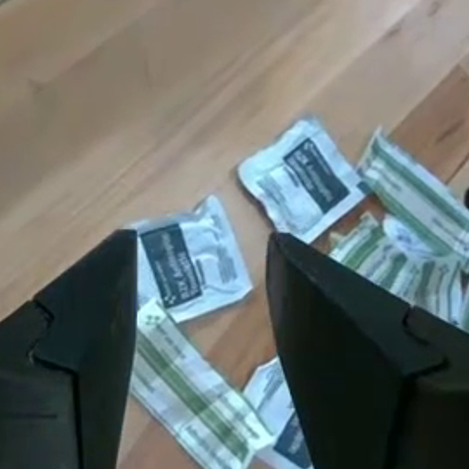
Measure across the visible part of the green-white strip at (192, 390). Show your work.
Physical span ≈ 3.3 cm
Endpoints: (159, 420), (215, 370)
Span in the image = √((215 − 159)² + (420 − 370)²) = 75 px
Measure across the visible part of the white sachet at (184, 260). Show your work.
Physical span ≈ 4.8 cm
Endpoints: (168, 215), (203, 313)
Span in the image = √((203 − 168)² + (313 − 215)²) = 104 px
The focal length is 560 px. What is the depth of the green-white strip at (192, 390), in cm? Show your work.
Distance from the camera = focal length × physical span ÷ span in the image = 560 × 3.3 ÷ 75 = 24.6 cm
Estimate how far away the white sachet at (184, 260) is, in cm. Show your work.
Distance from the camera = focal length × physical span ÷ span in the image = 560 × 4.8 ÷ 104 = 25.8 cm
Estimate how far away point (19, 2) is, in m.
0.273
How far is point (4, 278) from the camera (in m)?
0.244
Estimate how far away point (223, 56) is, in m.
0.295
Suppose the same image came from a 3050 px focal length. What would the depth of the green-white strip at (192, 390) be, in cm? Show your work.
Distance from the camera = focal length × physical span ÷ span in the image = 3050 × 3.3 ÷ 75 = 134.2 cm
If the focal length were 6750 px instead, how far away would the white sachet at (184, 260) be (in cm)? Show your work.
Distance from the camera = focal length × physical span ÷ span in the image = 6750 × 4.8 ÷ 104 = 311.5 cm
